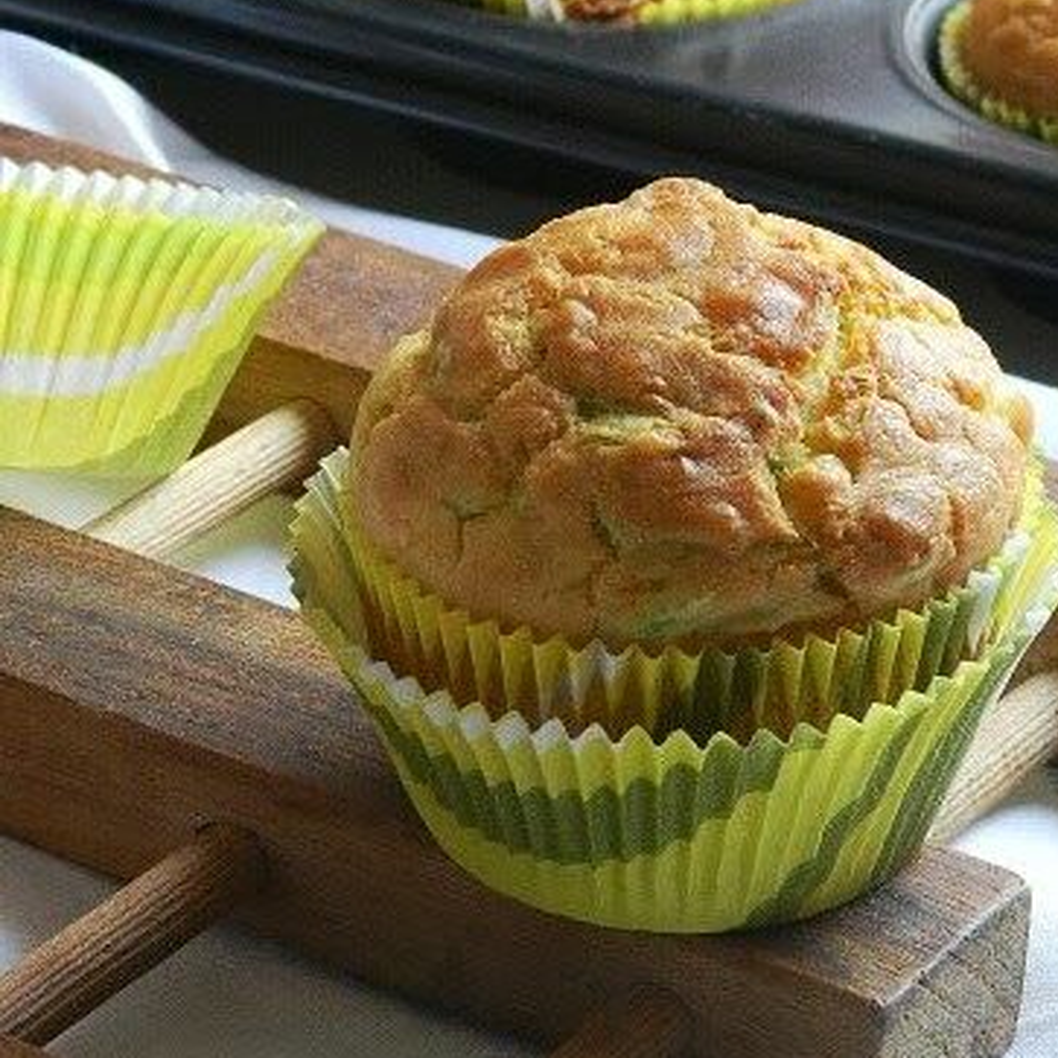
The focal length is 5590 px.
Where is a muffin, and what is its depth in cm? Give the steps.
Position in the image: (680, 561)
Edges: (453, 852), (907, 281)
Size in the image = √((907 − 453)² + (852 − 281)²) = 729 px
Actual size ≈ 7.5 cm
Distance from the camera = focal length × actual size / size in the image = 5590 × 7.5 / 729 = 57.5 cm
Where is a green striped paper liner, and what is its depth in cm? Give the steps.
Position in the image: (665, 782)
Edges: (386, 747), (939, 800)
Size in the image = √((939 − 386)² + (800 − 747)²) = 556 px
Actual size ≈ 5.8 cm
Distance from the camera = focal length × actual size / size in the image = 5590 × 5.8 / 556 = 58.3 cm
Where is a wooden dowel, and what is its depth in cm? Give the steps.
Position in the image: (220, 482)
Edges: (100, 540), (330, 421)
Size in the image = √((330 − 100)² + (540 − 421)²) = 259 px
Actual size ≈ 3.1 cm
Distance from the camera = focal length × actual size / size in the image = 5590 × 3.1 / 259 = 66.9 cm
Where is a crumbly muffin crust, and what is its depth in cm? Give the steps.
Position in the image: (689, 432)
Edges: (357, 432), (1027, 426)
Size in the image = √((1027 − 357)² + (432 − 426)²) = 670 px
Actual size ≈ 6.9 cm
Distance from the camera = focal length × actual size / size in the image = 5590 × 6.9 / 670 = 57.6 cm
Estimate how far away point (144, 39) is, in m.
0.829
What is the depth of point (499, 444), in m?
0.575
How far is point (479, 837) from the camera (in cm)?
59.0
